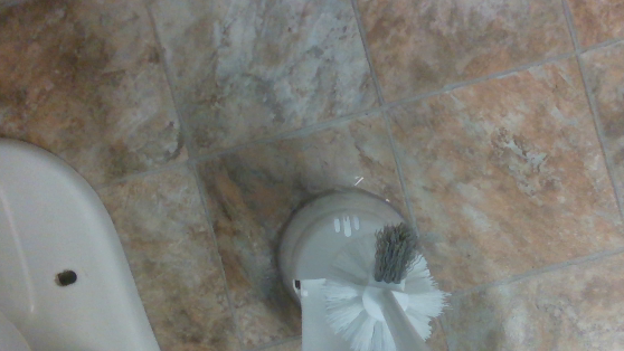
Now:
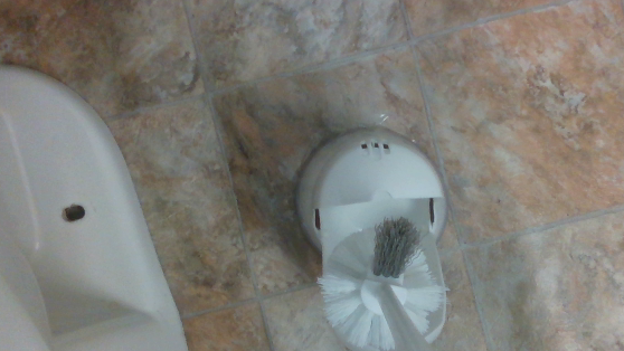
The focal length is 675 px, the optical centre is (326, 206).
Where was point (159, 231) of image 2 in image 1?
[148, 292]
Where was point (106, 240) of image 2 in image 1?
[98, 303]
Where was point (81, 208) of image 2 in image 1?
[73, 273]
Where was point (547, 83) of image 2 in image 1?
[510, 144]
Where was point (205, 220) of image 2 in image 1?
[191, 280]
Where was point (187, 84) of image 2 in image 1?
[172, 152]
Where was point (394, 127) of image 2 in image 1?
[368, 188]
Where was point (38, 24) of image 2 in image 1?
[28, 98]
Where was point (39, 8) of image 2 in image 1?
[28, 83]
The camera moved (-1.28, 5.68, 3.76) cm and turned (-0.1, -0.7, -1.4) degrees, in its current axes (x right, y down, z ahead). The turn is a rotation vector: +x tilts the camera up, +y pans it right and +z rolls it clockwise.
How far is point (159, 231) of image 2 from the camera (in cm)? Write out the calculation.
Same point in image 1: (148, 292)
Lens distortion: small
With the camera's turn undone = (148, 292) rotated by (0.1, 0.7, 1.4) degrees = (155, 286)
Parallax in y = 286 − 231 = 55 px
Pixels from centre = 286 − 206 = 80 px
Depth = (focal length × move down − pixels from centre × move ahead) ÷ parallax = (675 × 5.68 − 80 × 3.76) ÷ 55 = (3834 − 300.8) ÷ 55 = 3533.2 ÷ 55 = 64.2 cm
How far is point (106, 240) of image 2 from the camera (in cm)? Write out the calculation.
Same point in image 1: (98, 303)
Lens distortion: small
With the camera's turn undone = (98, 303) rotated by (0.1, 0.7, 1.4) degrees = (105, 296)
Parallax in y = 296 − 240 = 56 px
Pixels from centre = 296 − 206 = 90 px
Depth = (focal length × move down − pixels from centre × move ahead) ÷ parallax = (675 × 5.68 − 90 × 3.76) ÷ 56 = (3834 − 338.4) ÷ 56 = 3495.6 ÷ 56 = 62.4 cm
